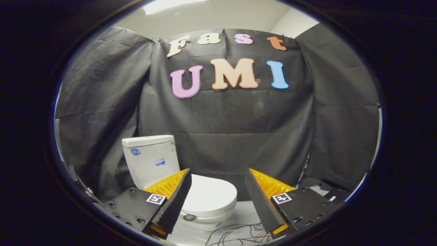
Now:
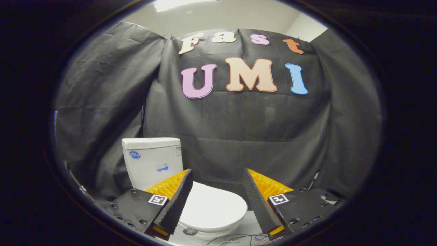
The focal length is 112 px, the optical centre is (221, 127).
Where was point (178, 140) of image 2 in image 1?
[172, 136]
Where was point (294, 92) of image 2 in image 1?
[275, 87]
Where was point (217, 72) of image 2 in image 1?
[203, 73]
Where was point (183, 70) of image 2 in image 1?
[172, 72]
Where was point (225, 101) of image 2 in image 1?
[212, 99]
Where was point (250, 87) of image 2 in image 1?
[233, 85]
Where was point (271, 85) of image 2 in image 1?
[253, 82]
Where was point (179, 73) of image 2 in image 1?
[169, 75]
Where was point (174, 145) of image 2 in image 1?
[169, 141]
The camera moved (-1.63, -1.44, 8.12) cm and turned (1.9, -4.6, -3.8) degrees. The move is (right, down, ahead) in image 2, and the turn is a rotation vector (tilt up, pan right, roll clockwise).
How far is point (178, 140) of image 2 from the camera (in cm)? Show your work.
Match in image 1: (172, 136)
Lens distortion: small
With the camera's turn undone = (172, 136) rotated by (-1.9, 4.6, 3.8) degrees = (182, 137)
Disparity in x = 182 - 178 = 4 px, too small to triangulate
Estimated depth ~ 64.7 cm
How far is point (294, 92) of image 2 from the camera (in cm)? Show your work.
Match in image 1: (275, 87)
Lens distortion: too large to triangulate
Estimated depth ~ 62.5 cm
